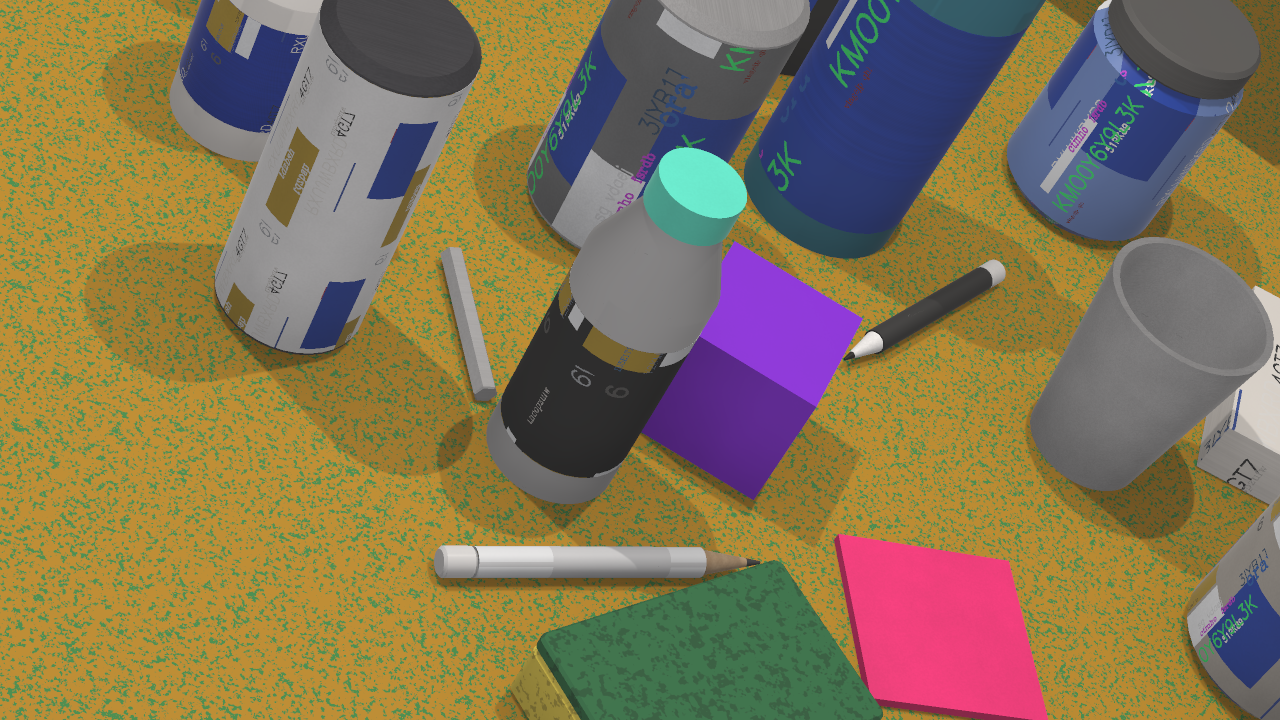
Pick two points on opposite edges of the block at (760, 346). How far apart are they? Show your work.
Actual span ≈ 7.5 cm
Edge pixels: (692, 462), (800, 281)
Apparent span = √((800 − 692)² + (462 − 281)²) = 211 px
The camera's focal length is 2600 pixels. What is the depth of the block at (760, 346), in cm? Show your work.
Depth = focal length × actual span ÷ apparent span = 2600 × 7.5 ÷ 211 = 92.4 cm
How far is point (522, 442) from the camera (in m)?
0.878
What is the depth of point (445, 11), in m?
0.824
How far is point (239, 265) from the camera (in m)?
0.870
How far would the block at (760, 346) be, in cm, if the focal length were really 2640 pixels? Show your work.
Depth = focal length × actual span ÷ apparent span = 2640 × 7.5 ÷ 211 = 93.8 cm
